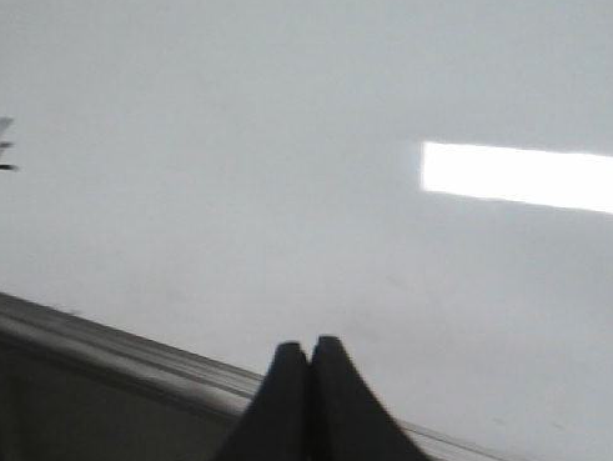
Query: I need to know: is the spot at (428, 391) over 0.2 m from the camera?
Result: yes
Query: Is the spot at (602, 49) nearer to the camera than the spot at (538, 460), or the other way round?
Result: spot at (538, 460)
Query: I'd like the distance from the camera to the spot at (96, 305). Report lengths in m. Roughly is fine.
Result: 0.31
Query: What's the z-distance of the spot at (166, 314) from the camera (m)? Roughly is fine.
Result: 0.30
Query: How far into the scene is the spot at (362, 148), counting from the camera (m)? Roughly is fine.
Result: 0.31
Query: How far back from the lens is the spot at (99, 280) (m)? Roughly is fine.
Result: 0.32
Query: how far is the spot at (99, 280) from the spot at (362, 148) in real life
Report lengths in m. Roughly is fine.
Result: 0.15
